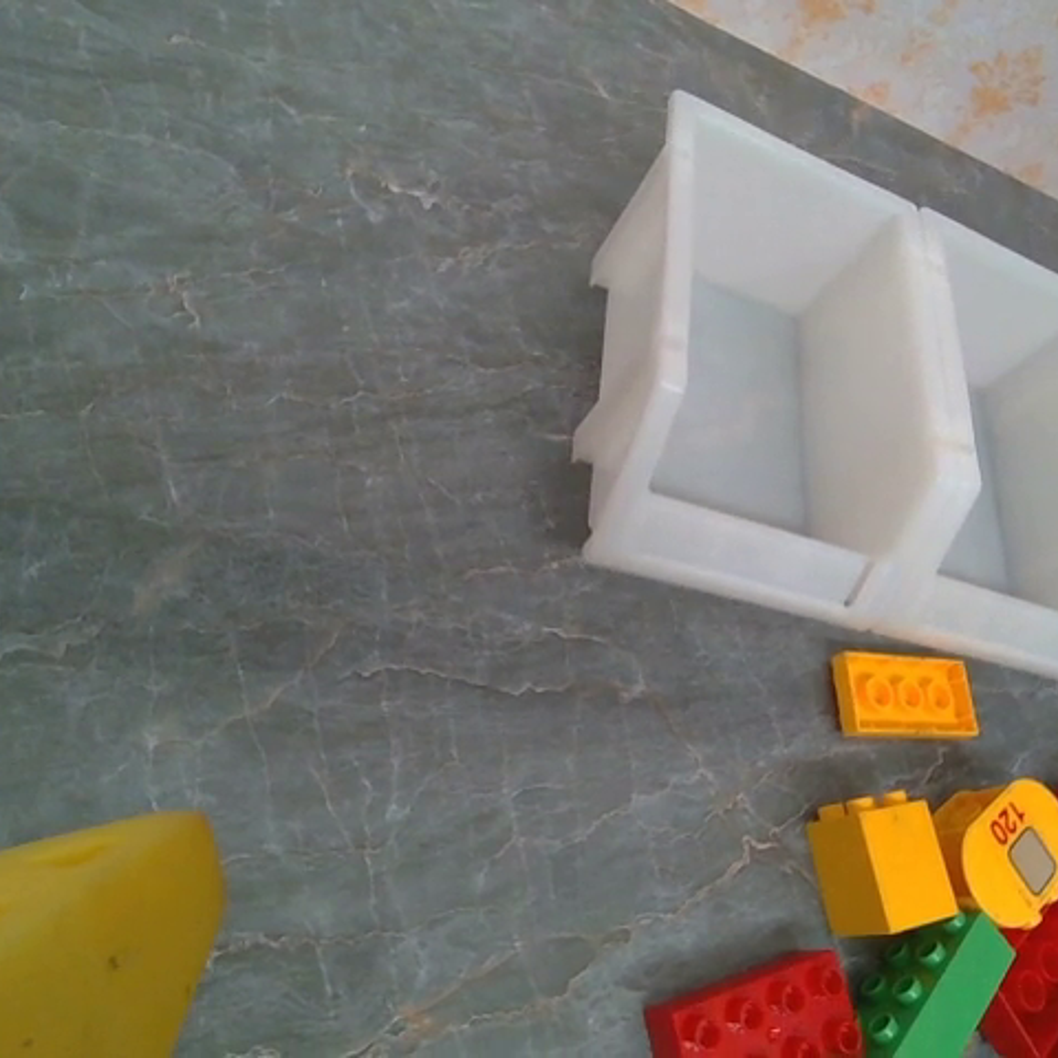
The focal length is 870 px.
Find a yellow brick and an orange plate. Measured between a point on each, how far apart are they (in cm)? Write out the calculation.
Yellow brick: at (880, 865), depth ≈ 28.9 cm
Orange plate: at (904, 693), depth ≈ 35.3 cm
Difference across the image ≈ 5.4 cm
Depth difference = 35.3 − 28.9 = 6.4 cm
Straight-line distance = √(difference across the image² + depth difference²) = √(5.4² + 6.4²) = 8.4 cm
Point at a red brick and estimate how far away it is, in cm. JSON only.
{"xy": [752, 1015], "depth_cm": 26.0}
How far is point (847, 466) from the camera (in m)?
0.35
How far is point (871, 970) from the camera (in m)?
0.30
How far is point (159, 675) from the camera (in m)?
0.24
